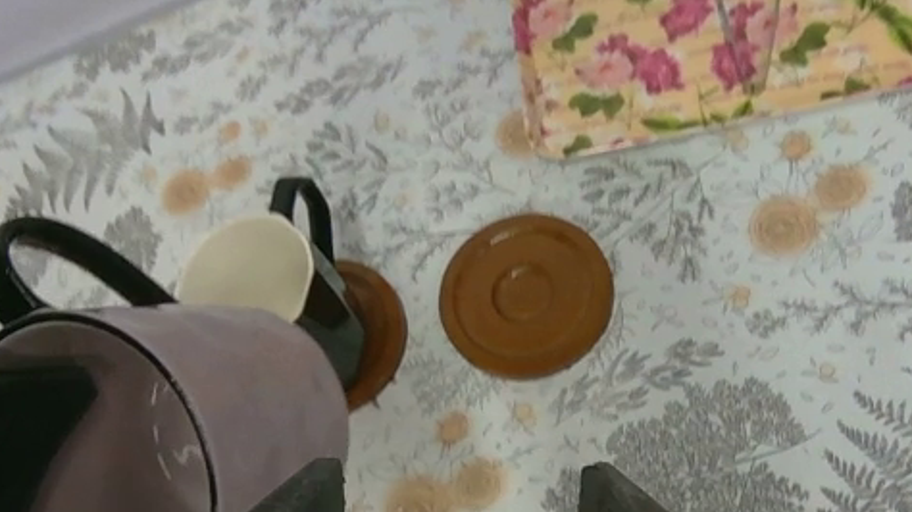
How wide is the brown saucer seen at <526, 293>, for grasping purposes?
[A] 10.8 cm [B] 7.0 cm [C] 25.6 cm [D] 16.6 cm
A
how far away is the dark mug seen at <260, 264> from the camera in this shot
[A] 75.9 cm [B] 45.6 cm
B
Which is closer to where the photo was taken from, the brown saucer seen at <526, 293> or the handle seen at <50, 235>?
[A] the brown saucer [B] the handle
B
